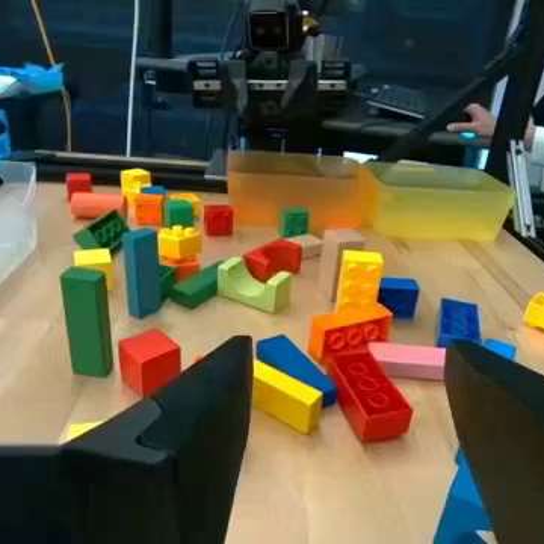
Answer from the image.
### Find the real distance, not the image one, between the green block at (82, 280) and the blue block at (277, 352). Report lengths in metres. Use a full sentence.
Measured point to point, the green block at (82, 280) and the blue block at (277, 352) are 0.141 m apart.

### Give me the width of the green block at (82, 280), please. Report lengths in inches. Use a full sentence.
The green block at (82, 280) is roughly 1.1 in across.

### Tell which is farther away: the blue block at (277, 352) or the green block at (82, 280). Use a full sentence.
Of the blue block at (277, 352) and the green block at (82, 280), the one sitting further away is the blue block.

